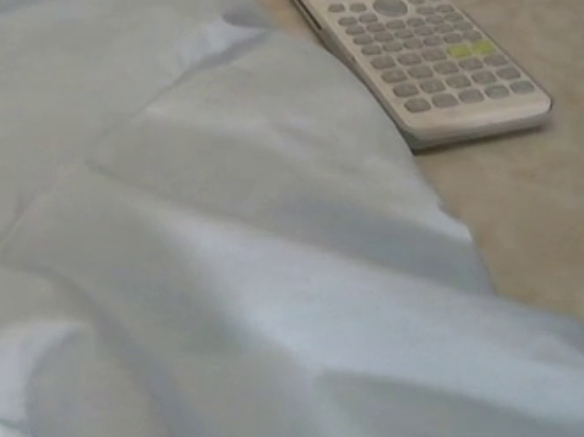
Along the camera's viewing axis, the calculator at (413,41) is 34.9 centimetres out.
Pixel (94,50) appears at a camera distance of 27.3 centimetres.
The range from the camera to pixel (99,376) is 18.5 centimetres.
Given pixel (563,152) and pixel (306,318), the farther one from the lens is pixel (563,152).
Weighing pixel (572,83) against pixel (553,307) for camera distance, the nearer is pixel (553,307).
